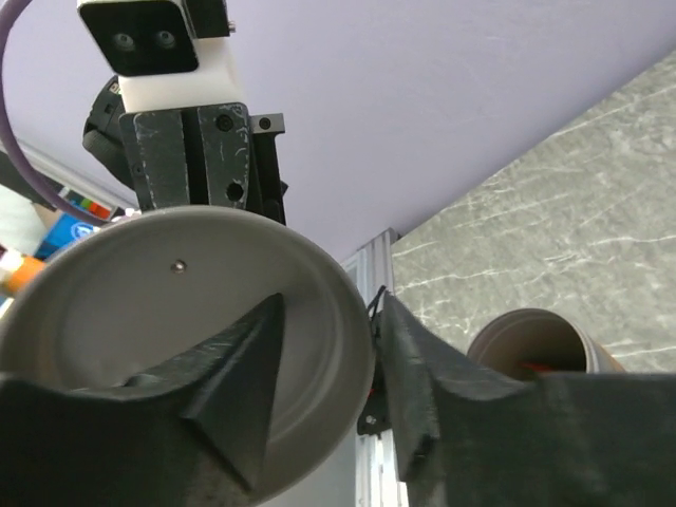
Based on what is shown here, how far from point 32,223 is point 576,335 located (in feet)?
9.831

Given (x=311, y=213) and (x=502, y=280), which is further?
(x=311, y=213)

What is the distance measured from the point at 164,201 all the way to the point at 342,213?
0.637 metres

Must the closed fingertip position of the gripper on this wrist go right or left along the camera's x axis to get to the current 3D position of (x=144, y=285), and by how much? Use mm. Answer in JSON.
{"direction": "left", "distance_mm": 59}

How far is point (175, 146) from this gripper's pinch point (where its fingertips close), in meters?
0.105

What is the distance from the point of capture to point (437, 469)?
61 millimetres

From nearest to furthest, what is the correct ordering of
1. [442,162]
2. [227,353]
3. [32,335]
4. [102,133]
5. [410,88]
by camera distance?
[227,353], [32,335], [102,133], [410,88], [442,162]

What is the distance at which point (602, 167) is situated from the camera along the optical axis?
0.544 m

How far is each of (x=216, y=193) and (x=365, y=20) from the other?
1.611ft

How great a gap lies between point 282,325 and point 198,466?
7.2 cm

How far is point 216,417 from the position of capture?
71 millimetres

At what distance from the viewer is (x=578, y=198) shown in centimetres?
54.7

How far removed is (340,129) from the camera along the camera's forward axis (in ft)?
2.260

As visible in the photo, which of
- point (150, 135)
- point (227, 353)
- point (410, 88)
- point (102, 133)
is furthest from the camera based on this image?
point (410, 88)

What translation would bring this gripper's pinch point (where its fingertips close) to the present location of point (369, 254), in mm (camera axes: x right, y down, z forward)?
(53, -12, 700)

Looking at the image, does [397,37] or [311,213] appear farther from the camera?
[311,213]

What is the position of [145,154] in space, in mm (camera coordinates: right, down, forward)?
(-91, -44, 187)

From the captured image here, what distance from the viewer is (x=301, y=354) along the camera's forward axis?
15.4 centimetres

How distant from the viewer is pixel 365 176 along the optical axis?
2.470ft

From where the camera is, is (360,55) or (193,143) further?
(360,55)

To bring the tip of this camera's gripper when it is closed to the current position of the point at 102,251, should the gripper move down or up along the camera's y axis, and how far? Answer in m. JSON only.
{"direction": "up", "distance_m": 0.018}

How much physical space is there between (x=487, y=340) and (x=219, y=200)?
273mm

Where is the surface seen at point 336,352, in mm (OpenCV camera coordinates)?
(-3, 37, 153)

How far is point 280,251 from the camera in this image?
13.4cm

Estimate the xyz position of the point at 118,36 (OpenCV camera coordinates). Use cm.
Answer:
(-9.9, -9.4, 17.9)

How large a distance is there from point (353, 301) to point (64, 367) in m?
0.094

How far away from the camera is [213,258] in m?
0.133
